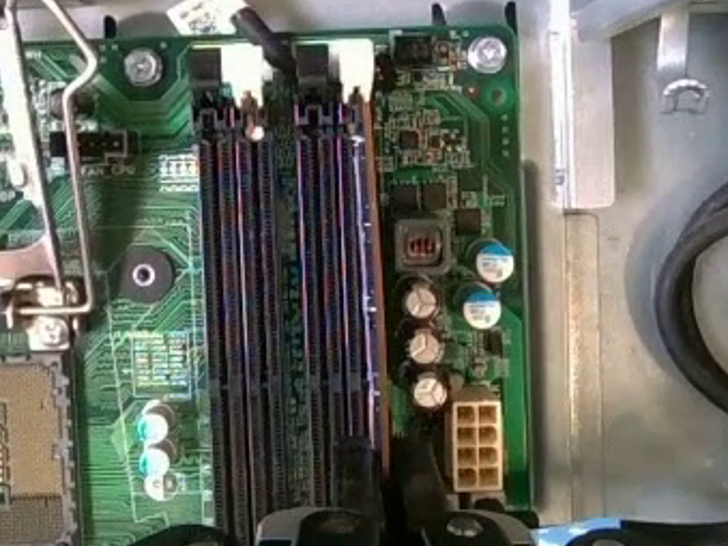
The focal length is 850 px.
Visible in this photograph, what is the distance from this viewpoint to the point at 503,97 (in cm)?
17.8

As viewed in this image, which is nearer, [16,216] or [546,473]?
[16,216]

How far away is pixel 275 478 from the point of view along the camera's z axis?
0.177 m

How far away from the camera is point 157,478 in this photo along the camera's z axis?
182mm

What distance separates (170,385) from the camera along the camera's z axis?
7.10 inches

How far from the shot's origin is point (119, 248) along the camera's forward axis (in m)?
0.176

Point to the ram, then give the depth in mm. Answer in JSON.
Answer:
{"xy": [368, 280], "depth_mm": 170}

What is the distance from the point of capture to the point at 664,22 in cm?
17.0

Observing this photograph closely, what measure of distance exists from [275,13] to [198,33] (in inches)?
0.69

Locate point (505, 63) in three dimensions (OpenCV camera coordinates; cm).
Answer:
(3.0, -4.4, 17.7)

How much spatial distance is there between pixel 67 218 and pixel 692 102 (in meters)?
0.123

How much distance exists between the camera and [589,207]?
186mm

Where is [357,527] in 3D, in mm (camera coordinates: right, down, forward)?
(-1, 35, 121)

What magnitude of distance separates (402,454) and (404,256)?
0.126ft

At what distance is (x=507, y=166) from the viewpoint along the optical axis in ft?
0.589

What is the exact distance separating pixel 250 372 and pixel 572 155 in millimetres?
83

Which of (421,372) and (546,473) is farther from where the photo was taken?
(546,473)
